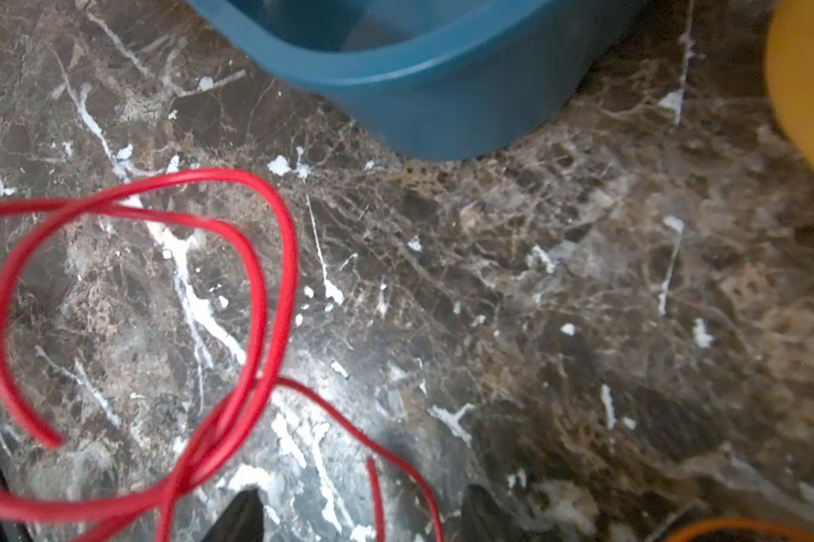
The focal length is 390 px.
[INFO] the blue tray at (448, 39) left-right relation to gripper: right
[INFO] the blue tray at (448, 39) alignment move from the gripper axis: 0.015 m to the right; 0.092 m up
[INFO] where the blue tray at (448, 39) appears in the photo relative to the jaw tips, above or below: above
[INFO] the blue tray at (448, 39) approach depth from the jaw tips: 0.010 m
